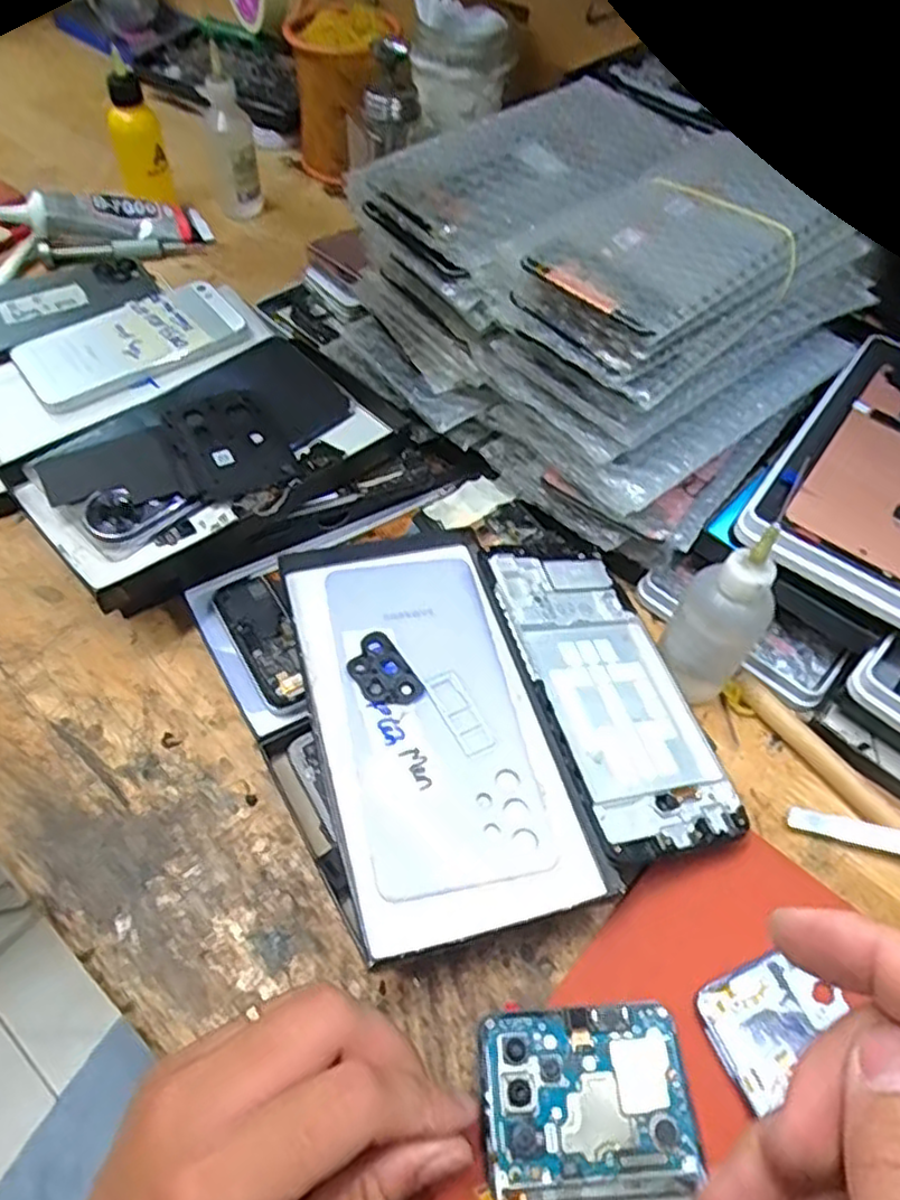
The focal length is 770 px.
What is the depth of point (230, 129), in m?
0.535
